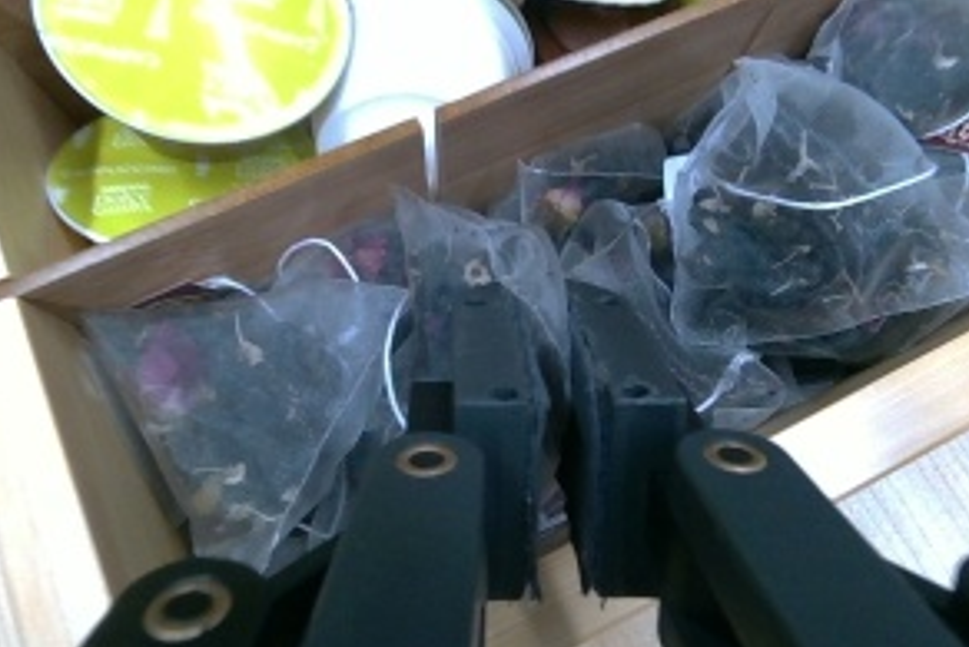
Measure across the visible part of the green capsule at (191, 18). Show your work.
Real size ≈ 5.3 cm
Endpoints: (34, 18), (350, 18)
Size in pixels = 350 - 34 = 316 px
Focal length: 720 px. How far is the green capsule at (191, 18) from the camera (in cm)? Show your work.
Distance = focal length · real size / size in pixels = 720 · 5.3 / 316 = 12.1 cm
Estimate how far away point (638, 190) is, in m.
0.144
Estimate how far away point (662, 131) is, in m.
0.152
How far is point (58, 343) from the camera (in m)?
0.108
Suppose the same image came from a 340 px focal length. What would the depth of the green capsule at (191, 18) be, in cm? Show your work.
Distance = focal length · real size / size in pixels = 340 · 5.3 / 316 = 5.7 cm
